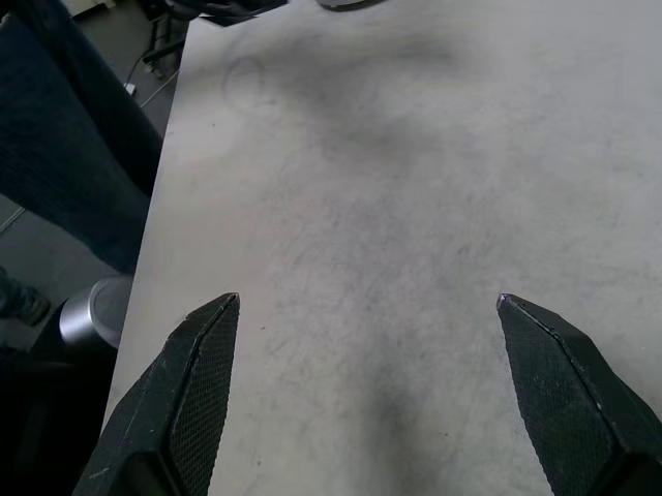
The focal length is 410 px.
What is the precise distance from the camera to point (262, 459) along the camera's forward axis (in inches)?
6.07

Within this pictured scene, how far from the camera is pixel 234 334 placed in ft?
0.329

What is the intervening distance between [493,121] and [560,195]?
0.194 ft

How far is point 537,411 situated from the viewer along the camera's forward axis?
0.084m

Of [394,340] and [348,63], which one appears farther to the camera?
[348,63]

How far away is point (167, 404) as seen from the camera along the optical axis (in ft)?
0.218

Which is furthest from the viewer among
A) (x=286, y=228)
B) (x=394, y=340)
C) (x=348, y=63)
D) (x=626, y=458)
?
(x=348, y=63)

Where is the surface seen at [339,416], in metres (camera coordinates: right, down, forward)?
(0.005, 0.065, 0.155)

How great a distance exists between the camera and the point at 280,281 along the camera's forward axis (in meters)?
0.198

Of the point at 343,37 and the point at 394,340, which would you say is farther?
the point at 343,37

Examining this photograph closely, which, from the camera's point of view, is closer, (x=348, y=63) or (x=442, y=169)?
(x=442, y=169)

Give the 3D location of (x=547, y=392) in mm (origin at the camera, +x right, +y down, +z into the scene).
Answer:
(44, 29, 81)

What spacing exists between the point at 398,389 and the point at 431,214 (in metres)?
0.083

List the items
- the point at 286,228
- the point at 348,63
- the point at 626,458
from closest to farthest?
the point at 626,458
the point at 286,228
the point at 348,63

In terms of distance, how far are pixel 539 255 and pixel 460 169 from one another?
0.196 feet

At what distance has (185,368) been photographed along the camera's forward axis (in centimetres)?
7.3

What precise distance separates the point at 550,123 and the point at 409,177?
7.6cm

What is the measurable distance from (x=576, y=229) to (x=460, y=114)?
9.4 centimetres

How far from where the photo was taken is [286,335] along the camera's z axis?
18.0 centimetres

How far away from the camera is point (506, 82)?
0.759ft

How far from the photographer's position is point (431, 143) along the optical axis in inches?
8.72

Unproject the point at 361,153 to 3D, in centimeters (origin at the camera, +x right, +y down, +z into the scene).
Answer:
(1.9, -5.3, 23.4)

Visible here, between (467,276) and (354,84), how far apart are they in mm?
169
